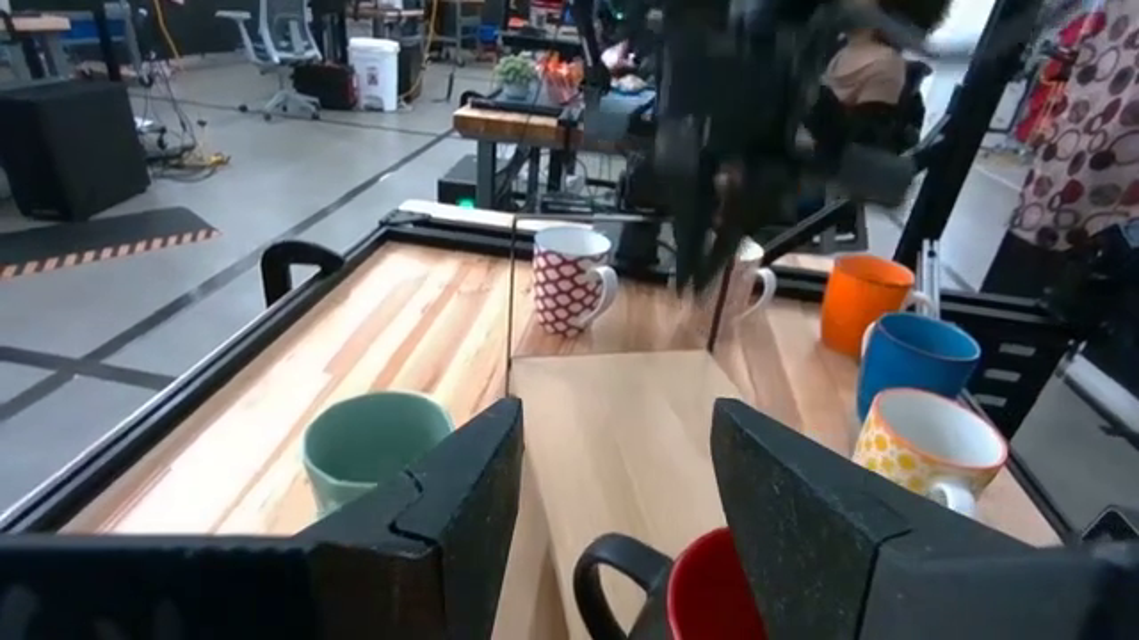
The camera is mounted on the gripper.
> A laser rangefinder at the camera fires one pulse that strikes both the teal-green mug at (x=378, y=429) and the red-and-white patterned mug at (x=575, y=278). Does the reflection off the teal-green mug at (x=378, y=429) come back earlier?
yes
> Would turning the camera right reduce the error in centring the teal-green mug at (x=378, y=429)?
no
> In the picture, if the red-and-white patterned mug at (x=575, y=278) slid a little to the left, would the sideways gap between the red-and-white patterned mug at (x=575, y=278) and the teal-green mug at (x=378, y=429) widen?
no
